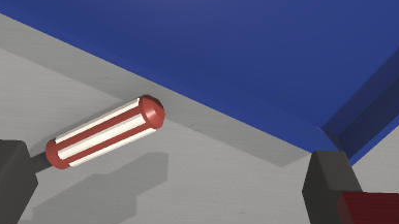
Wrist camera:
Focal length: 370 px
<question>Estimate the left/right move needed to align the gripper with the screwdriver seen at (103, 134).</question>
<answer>1.3 in left.</answer>
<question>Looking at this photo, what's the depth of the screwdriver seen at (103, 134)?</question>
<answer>Approximately 6.4 in.</answer>
